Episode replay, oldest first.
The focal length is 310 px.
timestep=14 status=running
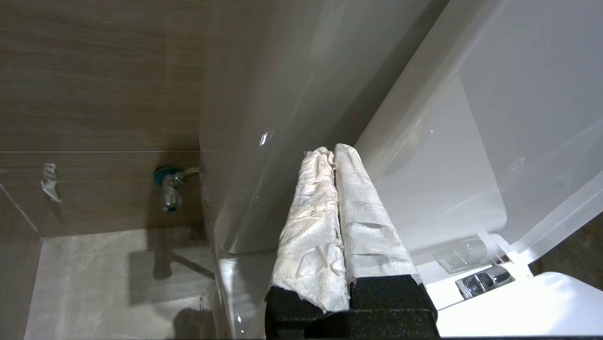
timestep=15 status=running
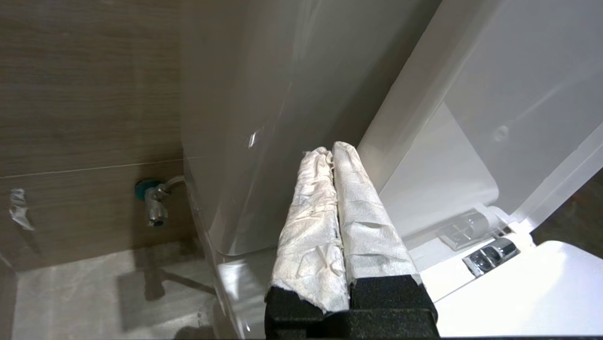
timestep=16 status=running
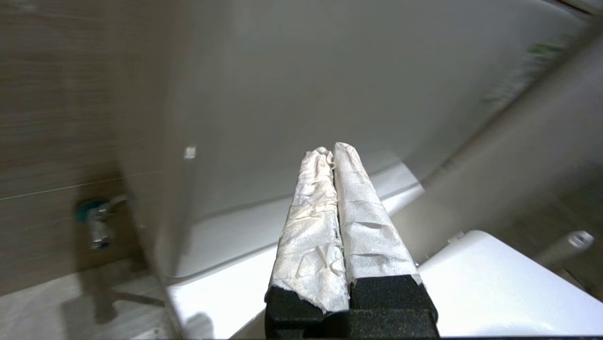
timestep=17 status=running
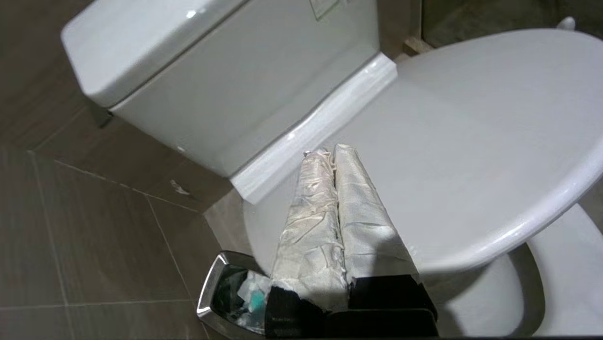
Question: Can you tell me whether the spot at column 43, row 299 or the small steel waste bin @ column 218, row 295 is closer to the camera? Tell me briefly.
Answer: the spot at column 43, row 299

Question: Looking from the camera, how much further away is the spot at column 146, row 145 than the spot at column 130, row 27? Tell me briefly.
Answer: Approximately 40 cm.

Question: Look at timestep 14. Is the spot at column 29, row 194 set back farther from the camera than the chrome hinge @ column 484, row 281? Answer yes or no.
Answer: yes

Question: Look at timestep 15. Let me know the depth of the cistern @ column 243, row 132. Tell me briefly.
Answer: It's about 17 cm away.

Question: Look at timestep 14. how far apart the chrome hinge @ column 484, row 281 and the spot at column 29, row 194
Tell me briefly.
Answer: roughly 68 cm

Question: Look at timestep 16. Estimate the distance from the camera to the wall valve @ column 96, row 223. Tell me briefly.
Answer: Roughly 49 cm from the viewpoint.

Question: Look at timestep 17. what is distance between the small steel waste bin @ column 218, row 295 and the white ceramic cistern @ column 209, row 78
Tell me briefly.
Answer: Just about 52 cm.

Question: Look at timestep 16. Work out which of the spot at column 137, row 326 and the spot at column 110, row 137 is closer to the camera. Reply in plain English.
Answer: The spot at column 110, row 137, by the look of it.

